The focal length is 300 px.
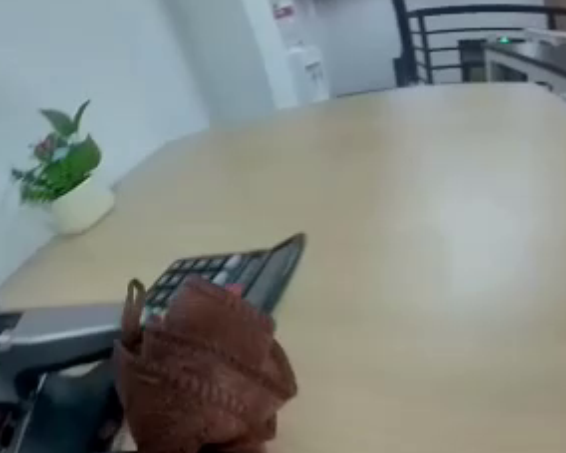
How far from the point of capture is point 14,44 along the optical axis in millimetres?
466

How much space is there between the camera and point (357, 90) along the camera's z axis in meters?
5.891

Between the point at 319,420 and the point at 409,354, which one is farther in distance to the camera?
the point at 409,354

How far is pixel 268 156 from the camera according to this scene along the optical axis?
53.8cm

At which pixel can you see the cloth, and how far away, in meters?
(200, 370), 0.084 meters

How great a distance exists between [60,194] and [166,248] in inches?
11.01

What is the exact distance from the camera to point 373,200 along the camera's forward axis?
343 millimetres

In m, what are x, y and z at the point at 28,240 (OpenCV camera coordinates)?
(-0.501, 0.004, 0.464)

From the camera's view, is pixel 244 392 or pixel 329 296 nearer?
pixel 244 392

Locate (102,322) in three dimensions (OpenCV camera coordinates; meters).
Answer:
(-0.093, 0.048, 0.131)

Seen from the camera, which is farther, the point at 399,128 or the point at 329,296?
the point at 399,128

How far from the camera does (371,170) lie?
404 millimetres

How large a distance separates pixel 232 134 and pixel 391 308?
63.0 cm

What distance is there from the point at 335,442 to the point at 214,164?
520mm

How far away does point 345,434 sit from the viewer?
146 mm

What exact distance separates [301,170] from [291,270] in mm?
221

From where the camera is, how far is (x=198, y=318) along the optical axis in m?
0.092

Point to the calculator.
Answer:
(226, 268)

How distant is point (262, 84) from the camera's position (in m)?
1.301
